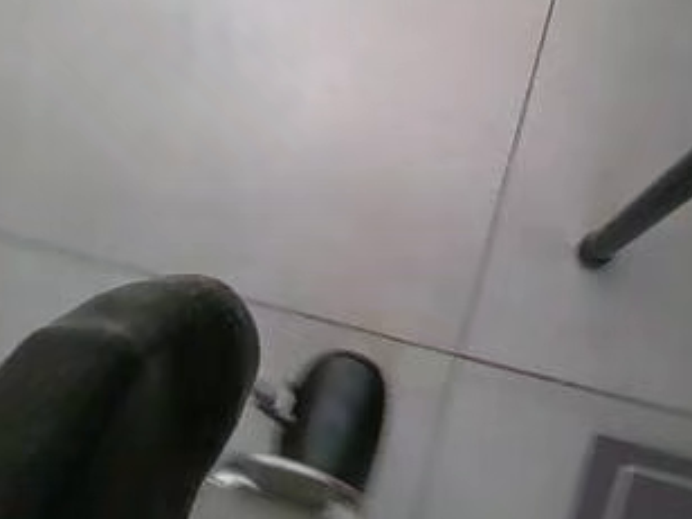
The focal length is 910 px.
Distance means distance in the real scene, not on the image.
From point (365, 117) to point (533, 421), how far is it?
0.819 feet

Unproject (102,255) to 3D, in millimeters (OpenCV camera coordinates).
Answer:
(-167, -3, 657)

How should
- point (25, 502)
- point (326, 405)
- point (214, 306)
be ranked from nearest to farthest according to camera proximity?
point (25, 502)
point (214, 306)
point (326, 405)

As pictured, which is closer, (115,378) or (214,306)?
(115,378)

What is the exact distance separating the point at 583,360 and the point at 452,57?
23.8 cm

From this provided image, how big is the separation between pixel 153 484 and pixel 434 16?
0.603 meters

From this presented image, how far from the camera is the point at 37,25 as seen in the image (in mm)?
665

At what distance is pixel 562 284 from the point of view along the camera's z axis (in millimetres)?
646

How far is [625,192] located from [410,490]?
267 millimetres

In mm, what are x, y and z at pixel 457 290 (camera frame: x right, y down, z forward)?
(81, 23, 648)

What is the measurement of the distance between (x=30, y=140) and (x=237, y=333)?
1.983 feet

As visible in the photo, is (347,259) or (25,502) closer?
(25,502)

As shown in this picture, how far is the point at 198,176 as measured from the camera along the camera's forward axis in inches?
25.83

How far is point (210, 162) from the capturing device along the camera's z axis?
656mm

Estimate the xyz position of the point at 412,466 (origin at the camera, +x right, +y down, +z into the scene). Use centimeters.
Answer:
(4.9, 14.9, 65.5)

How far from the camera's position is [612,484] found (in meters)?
0.650

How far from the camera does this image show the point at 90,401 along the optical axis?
0.233 feet

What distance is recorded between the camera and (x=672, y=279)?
64.2 centimetres

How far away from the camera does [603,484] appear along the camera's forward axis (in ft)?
2.132

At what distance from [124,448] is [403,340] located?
1.906ft

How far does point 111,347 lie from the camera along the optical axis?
77 mm

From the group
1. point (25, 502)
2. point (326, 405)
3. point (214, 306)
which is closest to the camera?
point (25, 502)

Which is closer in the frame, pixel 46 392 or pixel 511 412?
pixel 46 392
